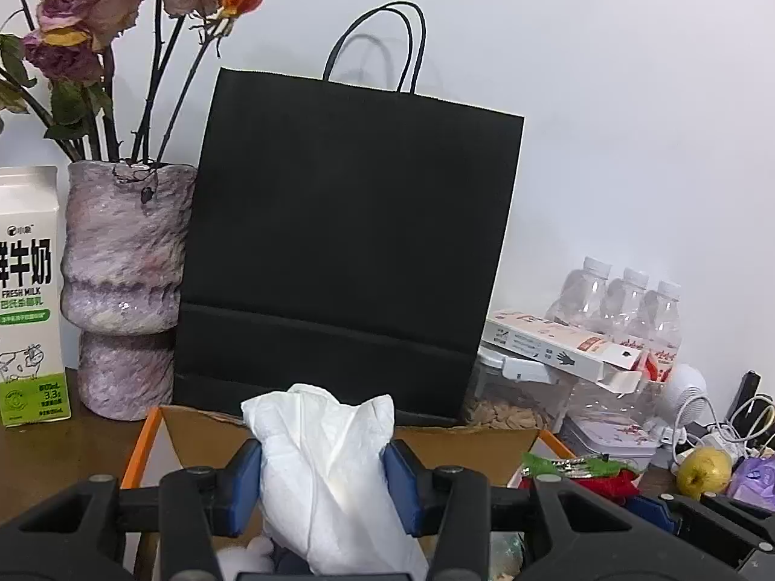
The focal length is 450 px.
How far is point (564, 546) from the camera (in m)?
0.06
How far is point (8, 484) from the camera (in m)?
0.28
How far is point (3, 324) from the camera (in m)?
0.32
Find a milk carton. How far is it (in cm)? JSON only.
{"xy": [22, 301], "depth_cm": 32.1}
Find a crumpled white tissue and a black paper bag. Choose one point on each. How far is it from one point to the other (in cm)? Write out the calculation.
Crumpled white tissue: at (328, 480), depth ≈ 13.5 cm
Black paper bag: at (347, 239), depth ≈ 34.8 cm
Difference across the image ≈ 12.3 cm
Depth difference = 34.8 - 13.5 = 21.3 cm
Straight-line distance = √(difference across the image² + depth difference²) = √(12.3² + 21.3²) = 24.6 cm
